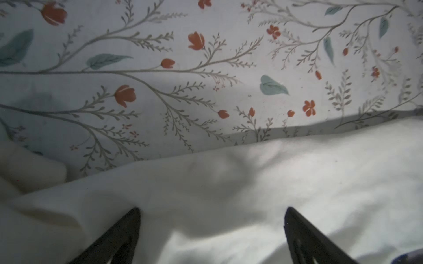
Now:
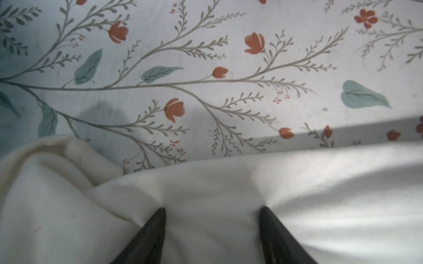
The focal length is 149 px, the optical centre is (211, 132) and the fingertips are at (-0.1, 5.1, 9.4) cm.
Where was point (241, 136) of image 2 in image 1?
[188, 118]
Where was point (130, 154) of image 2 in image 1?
[79, 140]
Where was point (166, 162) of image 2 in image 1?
[120, 145]
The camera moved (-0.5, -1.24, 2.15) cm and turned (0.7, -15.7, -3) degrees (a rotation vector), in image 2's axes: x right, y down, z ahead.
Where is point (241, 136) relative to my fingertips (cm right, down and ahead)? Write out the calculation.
Match in image 1: (188, 118)
Lens distortion: small
Corrected for the turn = (188, 118) rotated by (-0.7, 15.7, 3) degrees = (230, 120)
Shift in y = 120 - 136 = -16 px
Pixels from centre = 120 - 132 = -12 px
Depth = (focal length · move down - pixels from centre · move ahead) / shift = (149 · (-1.24) - (-12) · 2.15) / (-16) = (-184.76 - (-25.8)) / (-16) = -158.96 / (-16) = 9.9 cm
Right of the camera = (x - centre x) · depth / focal length = (241 - 211) · 9.9 / 149 = 2.0 cm
Down from the camera = (y - centre y) · depth / focal length = (136 - 132) · 9.9 / 149 = 0.3 cm
From the fingertips = (right, down, depth) - fingertips = (2.0, 0.3, 9.9) - (-0.1, 5.1, 9.4) = (2.1, -4.8, 0.5) cm
Between the fingers? no
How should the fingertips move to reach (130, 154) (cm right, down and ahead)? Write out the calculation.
Match in image 1: (79, 140)
Lens distortion: small
Corrected for the turn = (79, 140) rotated by (-0.7, 15.7, 3) degrees = (139, 136)
Shift in y = 136 - 154 = -18 px
Pixels from centre = 136 - 132 = 4 px
Depth = (focal length · move down - pixels from centre · move ahead) / shift = (149 · (-1.24) - 4 · 2.15) / (-18) = (-184.76 - 8.6) / (-18) = -193.36 / (-18) = 10.7 cm
Right of the camera = (x - centre x) · depth / focal length = (130 - 211) · 10.7 / 149 = -5.8 cm
Down from the camera = (y - centre y) · depth / focal length = (154 - 132) · 10.7 / 149 = 1.6 cm
From the fingertips = (right, down, depth) - fingertips = (-5.8, 1.6, 10.7) - (-0.1, 5.1, 9.4) = (-5.7, -3.5, 1.3) cm
Between the fingers? no
